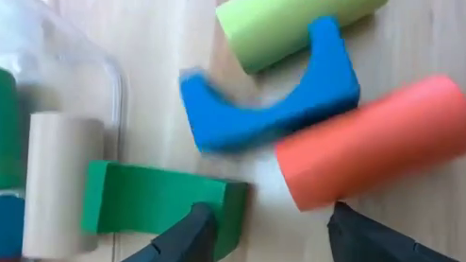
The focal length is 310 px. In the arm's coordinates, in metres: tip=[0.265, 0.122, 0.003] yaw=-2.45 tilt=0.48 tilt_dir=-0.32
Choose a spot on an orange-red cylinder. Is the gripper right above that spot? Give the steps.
Orange-red cylinder: at (378, 142)
Spot straight below the gripper: (270, 220)
Gap right in the image ~ 0.033 m
Gap up in the image ~ 0.024 m
Image right, in the arm's axes = (cos(yaw), sin(yaw)) = (cos(-2.45), sin(-2.45)) = (-0.770, -0.638)
Image up, in the arm's axes = (-sin(yaw), cos(yaw)) = (0.638, -0.770)
Move = gap right * image right + gap up * image up = 0.033 * (-0.770, -0.638) + 0.024 * (0.638, -0.770) = (-0.010, -0.040) m
Target = tip + move = (0.265, 0.122) + (-0.010, -0.040) = (0.255, 0.082) m
Length of the move = sqrt((-0.010)**2 + (-0.040)**2) = 0.041 m
Lined up (within 0.02 m)? 0.041 >= 0.02, so no
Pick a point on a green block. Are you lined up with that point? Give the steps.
Green block: at (159, 201)
Spot straight below the gripper: (270, 220)
Gap right in the image ~ -0.035 m
Gap up in the image ~ 0.008 m
Image right, in the arm's axes = (cos(yaw), sin(yaw)) = (cos(-2.45), sin(-2.45)) = (-0.770, -0.638)
Image up, in the arm's axes = (-sin(yaw), cos(yaw)) = (0.638, -0.770)
Move = gap right * image right + gap up * image up = -0.035 * (-0.770, -0.638) + 0.008 * (0.638, -0.770) = (0.032, 0.016) m
Target = tip + move = (0.265, 0.122) + (0.032, 0.016) = (0.297, 0.138) m
Length of the move = sqrt(0.032**2 + 0.016**2) = 0.036 m
Lined up (within 0.02 m)? 0.036 >= 0.02, so no
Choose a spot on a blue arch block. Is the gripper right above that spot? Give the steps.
Blue arch block: at (291, 113)
Spot straight below the gripper: (270, 220)
Gap right in the image ~ 0.010 m
Gap up in the image ~ 0.034 m
Image right, in the arm's axes = (cos(yaw), sin(yaw)) = (cos(-2.45), sin(-2.45)) = (-0.770, -0.638)
Image up, in the arm's axes = (-sin(yaw), cos(yaw)) = (0.638, -0.770)
Move = gap right * image right + gap up * image up = 0.010 * (-0.770, -0.638) + 0.034 * (0.638, -0.770) = (0.014, -0.033) m
Target = tip + move = (0.265, 0.122) + (0.014, -0.033) = (0.279, 0.089) m
Length of the move = sqrt(0.014**2 + (-0.033)**2) = 0.036 m
Lined up (within 0.02 m)? 0.036 >= 0.02, so no
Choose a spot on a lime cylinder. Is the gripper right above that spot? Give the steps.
Lime cylinder: at (291, 25)
Spot straight below the gripper: (270, 220)
Gap right in the image ~ 0.011 m
Gap up in the image ~ 0.061 m
Image right, in the arm's axes = (cos(yaw), sin(yaw)) = (cos(-2.45), sin(-2.45)) = (-0.770, -0.638)
Image up, in the arm's axes = (-sin(yaw), cos(yaw)) = (0.638, -0.770)
Move = gap right * image right + gap up * image up = 0.011 * (-0.770, -0.638) + 0.061 * (0.638, -0.770) = (0.030, -0.054) m
Target = tip + move = (0.265, 0.122) + (0.030, -0.054) = (0.295, 0.068) m
Length of the move = sqrt(0.030**2 + (-0.054)**2) = 0.062 m
Lined up (within 0.02 m)? 0.062 >= 0.02, so no
